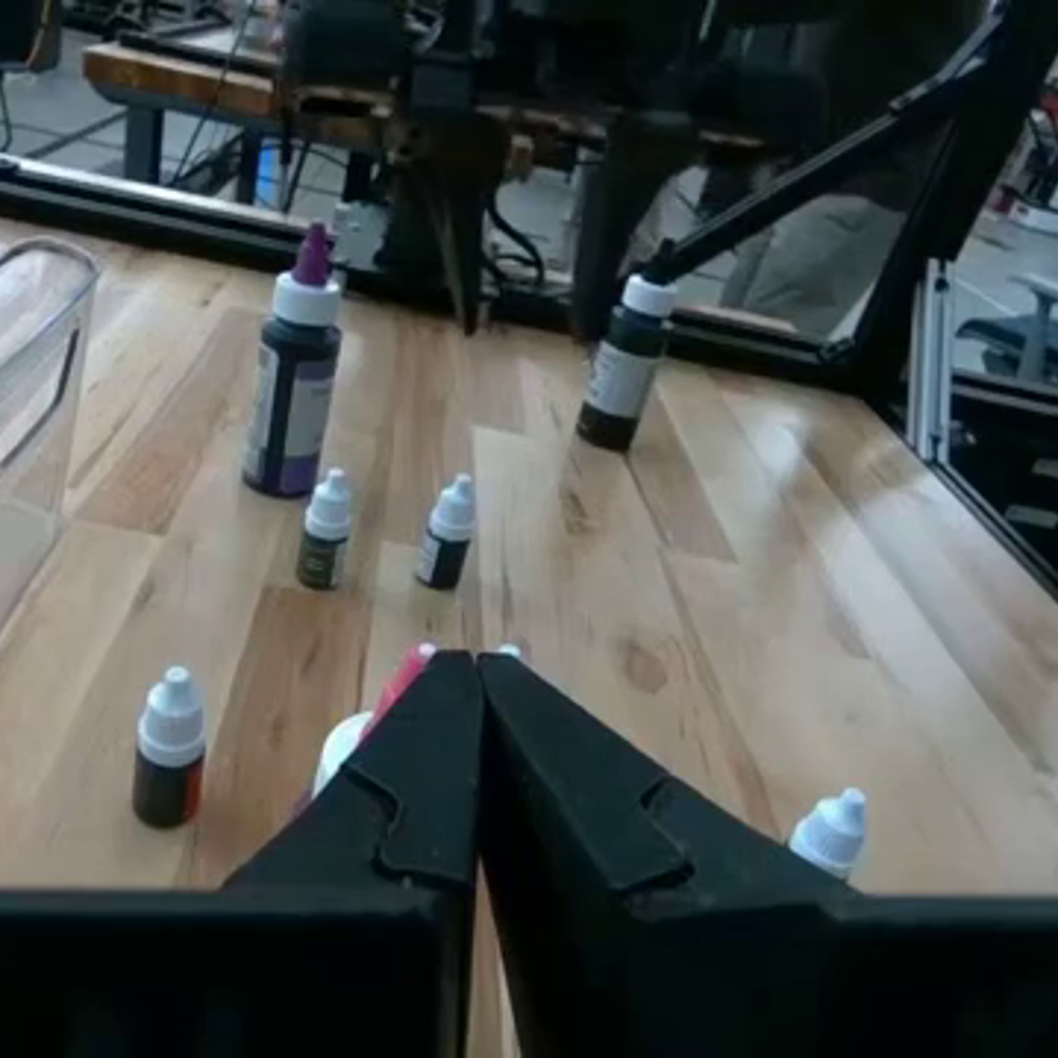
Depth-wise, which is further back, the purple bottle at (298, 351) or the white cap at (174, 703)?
the purple bottle
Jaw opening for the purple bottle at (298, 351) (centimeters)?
about 3.4cm
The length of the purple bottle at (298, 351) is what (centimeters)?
about 11.8cm
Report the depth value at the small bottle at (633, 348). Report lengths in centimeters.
about 52.8cm
